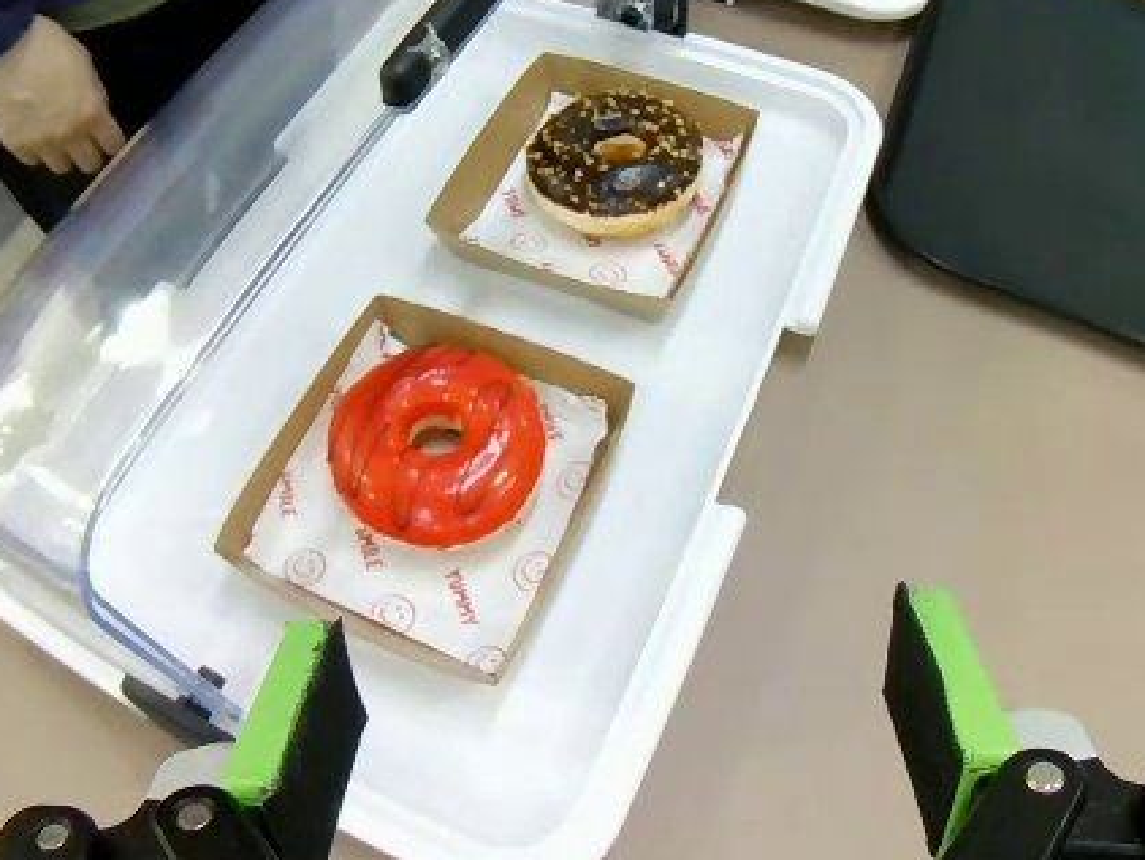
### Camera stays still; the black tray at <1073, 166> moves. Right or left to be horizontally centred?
left

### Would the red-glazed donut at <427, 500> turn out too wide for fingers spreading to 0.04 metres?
yes

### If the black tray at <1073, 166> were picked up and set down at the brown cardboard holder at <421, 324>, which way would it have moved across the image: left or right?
left

